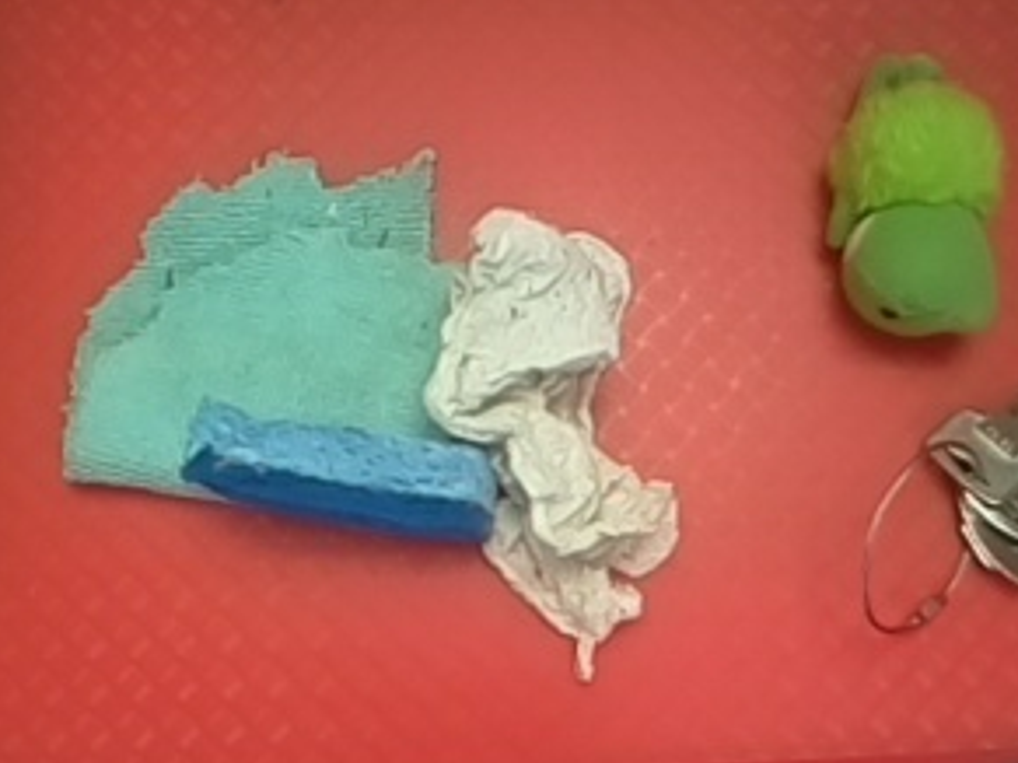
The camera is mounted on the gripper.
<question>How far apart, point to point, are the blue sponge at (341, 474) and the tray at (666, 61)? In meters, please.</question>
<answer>0.144 m</answer>
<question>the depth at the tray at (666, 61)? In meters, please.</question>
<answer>0.307 m</answer>
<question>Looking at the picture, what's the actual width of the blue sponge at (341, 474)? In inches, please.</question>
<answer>0.9 in</answer>
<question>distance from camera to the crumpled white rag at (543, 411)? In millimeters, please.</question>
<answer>275 mm</answer>
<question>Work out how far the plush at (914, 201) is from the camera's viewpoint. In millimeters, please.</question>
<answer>273 mm</answer>
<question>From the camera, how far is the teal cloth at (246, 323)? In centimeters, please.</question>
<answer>29.4 cm</answer>
